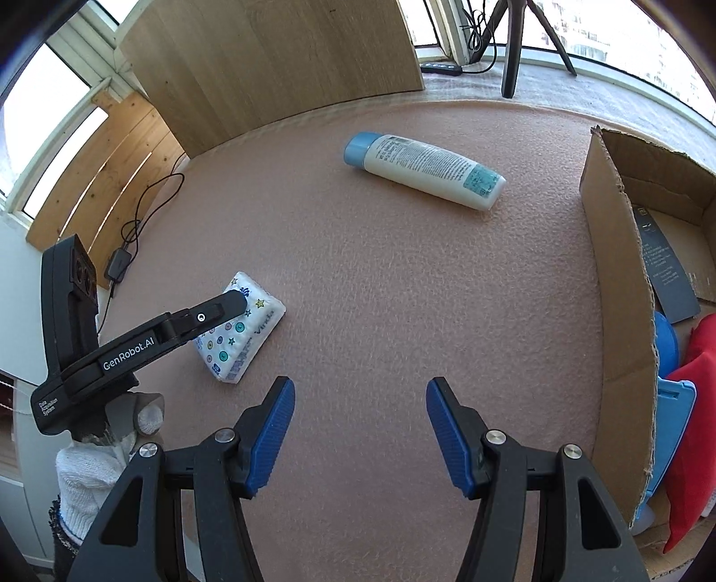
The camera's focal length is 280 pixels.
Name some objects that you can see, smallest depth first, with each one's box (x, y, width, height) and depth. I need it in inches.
- light blue plastic object: [246, 379, 50, 116], 3.0 in
- dark blue plastic object: [426, 380, 50, 118], 3.0 in
- white lotion bottle: [344, 132, 162, 79], 7.1 in
- light blue plastic object: [344, 132, 39, 37], 8.7 in

